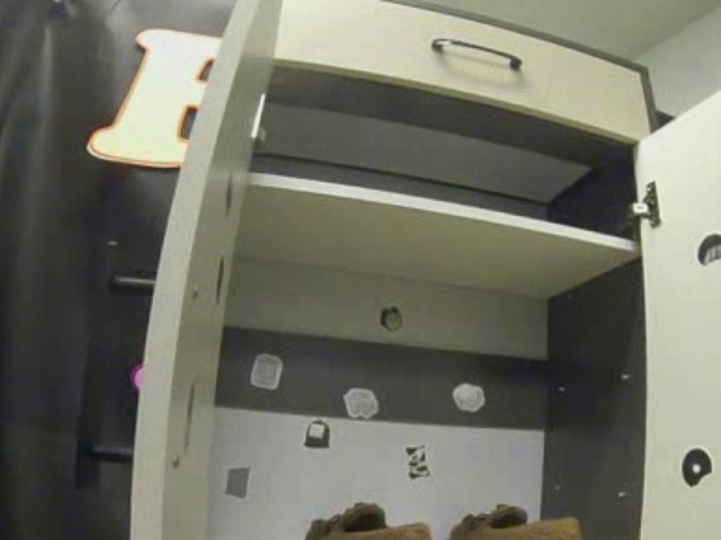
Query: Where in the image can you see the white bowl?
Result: not in frame
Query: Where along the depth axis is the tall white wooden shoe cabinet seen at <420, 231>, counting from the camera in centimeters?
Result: ~68.9 centimeters
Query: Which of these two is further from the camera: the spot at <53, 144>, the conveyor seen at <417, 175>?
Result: conveyor not found
